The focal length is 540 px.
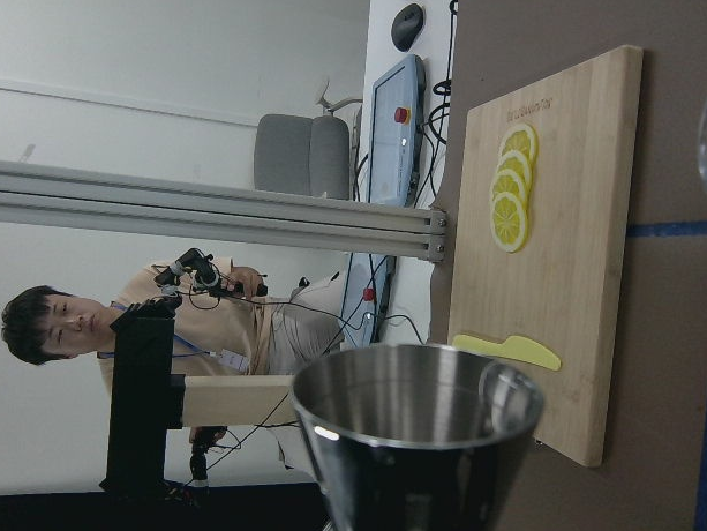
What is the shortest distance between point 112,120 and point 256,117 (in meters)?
0.632

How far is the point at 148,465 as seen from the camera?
118.8cm

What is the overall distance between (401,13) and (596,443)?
37.82 inches

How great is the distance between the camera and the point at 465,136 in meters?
0.629

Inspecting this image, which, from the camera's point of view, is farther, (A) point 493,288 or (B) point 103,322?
(B) point 103,322

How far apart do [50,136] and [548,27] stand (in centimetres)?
233.0

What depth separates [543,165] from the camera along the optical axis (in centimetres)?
48.9

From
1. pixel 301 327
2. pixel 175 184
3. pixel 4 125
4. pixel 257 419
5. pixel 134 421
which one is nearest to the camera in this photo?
pixel 175 184

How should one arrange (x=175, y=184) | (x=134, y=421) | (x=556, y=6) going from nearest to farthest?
(x=556, y=6)
(x=175, y=184)
(x=134, y=421)

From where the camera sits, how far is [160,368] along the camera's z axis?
1.188 m

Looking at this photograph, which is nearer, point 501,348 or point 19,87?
point 501,348

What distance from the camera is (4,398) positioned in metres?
2.232

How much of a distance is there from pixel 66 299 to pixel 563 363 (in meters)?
1.572

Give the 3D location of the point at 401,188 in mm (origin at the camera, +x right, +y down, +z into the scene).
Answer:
(94, -148, 1037)

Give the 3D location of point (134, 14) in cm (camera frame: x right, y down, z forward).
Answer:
(-97.5, -111.8, 239.9)

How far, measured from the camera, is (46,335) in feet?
5.181

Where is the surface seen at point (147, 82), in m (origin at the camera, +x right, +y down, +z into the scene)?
(-0.923, -0.818, 2.413)

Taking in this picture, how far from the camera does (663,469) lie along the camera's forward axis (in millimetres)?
367

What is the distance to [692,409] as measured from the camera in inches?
13.81

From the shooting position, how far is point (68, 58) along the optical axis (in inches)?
91.22

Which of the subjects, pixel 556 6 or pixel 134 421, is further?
pixel 134 421

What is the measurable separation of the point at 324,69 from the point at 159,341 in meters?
1.893

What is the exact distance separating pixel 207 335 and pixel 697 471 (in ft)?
4.979
